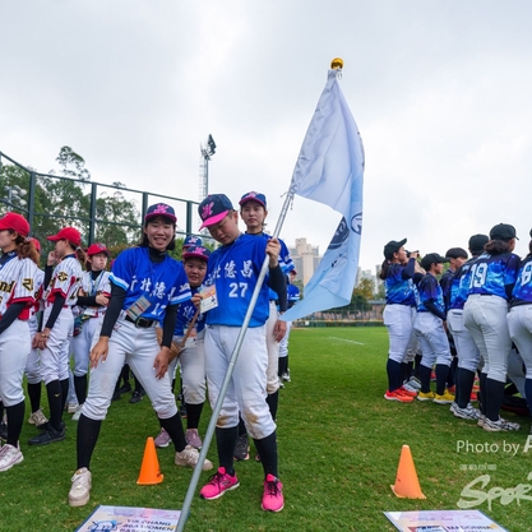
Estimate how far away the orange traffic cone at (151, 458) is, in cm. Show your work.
Edges: (152, 437), (140, 485)
Physical size ~ 39.7 cm
Size in pixels = sqrt((152 - 140)**2 + (485 - 437)**2) = 49 px
Focal length ~ 430 px
Depth = focal length * physical size / size in pixels = 430 * 39.7 / 49 = 348.4 cm
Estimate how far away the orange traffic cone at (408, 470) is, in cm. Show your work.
Edges: (403, 444), (421, 499)
Physical size ~ 42.2 cm
Size in pixels = sqrt((421 - 403)**2 + (499 - 444)**2) = 58 px
Depth = focal length * physical size / size in pixels = 430 * 42.2 / 58 = 312.9 cm
